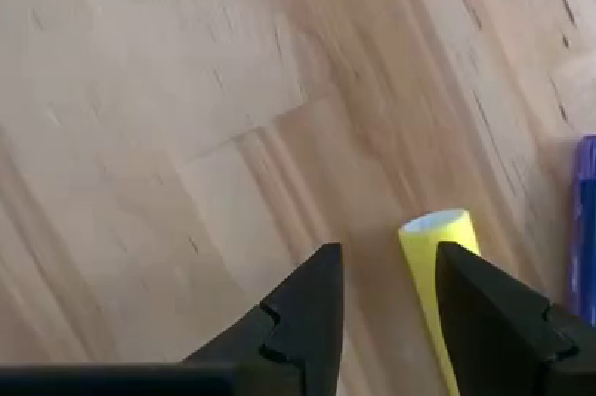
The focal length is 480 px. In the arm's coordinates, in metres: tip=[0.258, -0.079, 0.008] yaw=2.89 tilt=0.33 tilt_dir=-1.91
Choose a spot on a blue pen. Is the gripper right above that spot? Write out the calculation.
Blue pen: at (595, 164)
Where the gripper would land: (386, 245)
Offset right in the picture ≈ 0.057 m
Offset up in the picture ≈ 0.022 m
Picture right, in the arm's axes = (cos(yaw), sin(yaw)) = (cos(2.89), sin(2.89)) = (-0.969, 0.249)
Picture up, in the arm's axes = (-sin(yaw), cos(yaw)) = (-0.249, -0.969)
Move = offset right × picture right + offset up × picture up = 0.057 × (-0.969, 0.249) + 0.022 × (-0.249, -0.969) = (-0.061, -0.007) m
Goal = tip + move = (0.258, -0.079) + (-0.061, -0.007) = (0.197, -0.086) m
Length of the move = √((-0.061)² + (-0.007)²) = 0.061 m
Lined up (within 0.02 m)? 0.061 ≥ 0.02, so no
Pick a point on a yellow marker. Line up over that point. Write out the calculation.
Yellow marker: at (444, 225)
Where the gripper would land: (386, 245)
Offset right in the picture ≈ 0.014 m
Offset up in the picture ≈ 0.007 m
Picture right, in the arm's axes = (cos(yaw), sin(yaw)) = (cos(2.89), sin(2.89)) = (-0.969, 0.249)
Picture up, in the arm's axes = (-sin(yaw), cos(yaw)) = (-0.249, -0.969)
Move = offset right × picture right + offset up × picture up = 0.014 × (-0.969, 0.249) + 0.007 × (-0.249, -0.969) = (-0.015, -0.003) m
Goal = tip + move = (0.258, -0.079) + (-0.015, -0.003) = (0.243, -0.082) m
Length of the move = √((-0.015)² + (-0.003)²) = 0.015 m
Lined up to begin with (within 0.02 m)? 0.015 < 0.02, so yes
